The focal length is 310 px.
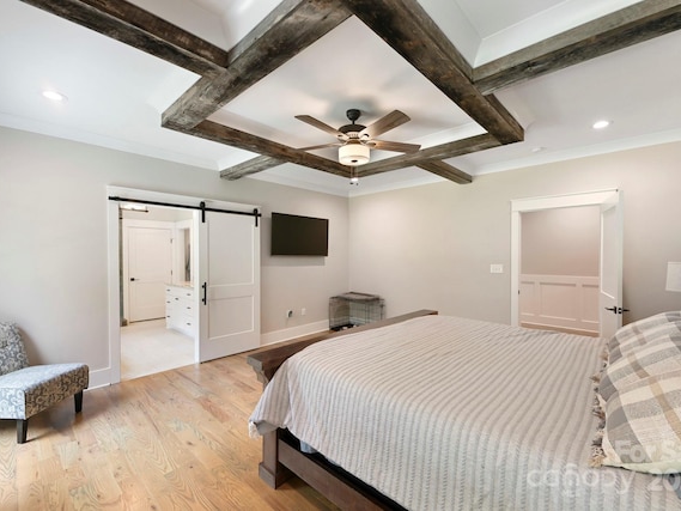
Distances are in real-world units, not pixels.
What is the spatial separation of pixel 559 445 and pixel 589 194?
3.31 metres

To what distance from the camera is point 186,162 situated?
12.6ft

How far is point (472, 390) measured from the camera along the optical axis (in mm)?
1353

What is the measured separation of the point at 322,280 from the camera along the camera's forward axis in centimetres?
541

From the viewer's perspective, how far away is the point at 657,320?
1588mm

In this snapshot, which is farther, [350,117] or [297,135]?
[297,135]

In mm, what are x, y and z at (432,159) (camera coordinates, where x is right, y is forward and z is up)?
(951, 3104, 981)

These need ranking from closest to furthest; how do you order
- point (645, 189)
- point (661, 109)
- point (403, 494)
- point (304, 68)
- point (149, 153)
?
point (403, 494), point (304, 68), point (661, 109), point (645, 189), point (149, 153)

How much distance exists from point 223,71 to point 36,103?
77.0 inches

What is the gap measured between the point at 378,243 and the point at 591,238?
11.6 ft

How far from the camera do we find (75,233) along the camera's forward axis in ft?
10.4

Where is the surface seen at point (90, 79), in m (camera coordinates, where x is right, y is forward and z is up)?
(-1.70, 2.19, 1.20)

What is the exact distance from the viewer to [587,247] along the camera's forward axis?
16.3ft

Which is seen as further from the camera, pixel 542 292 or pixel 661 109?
pixel 542 292

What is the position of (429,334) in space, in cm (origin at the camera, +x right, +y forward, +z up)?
(66, 225, -59)

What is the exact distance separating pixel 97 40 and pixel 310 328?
4.33m

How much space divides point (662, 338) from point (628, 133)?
2582 mm

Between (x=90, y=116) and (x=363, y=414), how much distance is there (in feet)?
10.9

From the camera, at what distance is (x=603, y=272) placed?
10.2 ft

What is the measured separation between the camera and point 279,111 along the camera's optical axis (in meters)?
2.58

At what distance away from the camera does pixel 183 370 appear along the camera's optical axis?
3.71 metres

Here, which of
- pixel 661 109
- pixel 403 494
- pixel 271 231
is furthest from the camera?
pixel 271 231

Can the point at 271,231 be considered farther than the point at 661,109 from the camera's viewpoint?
Yes
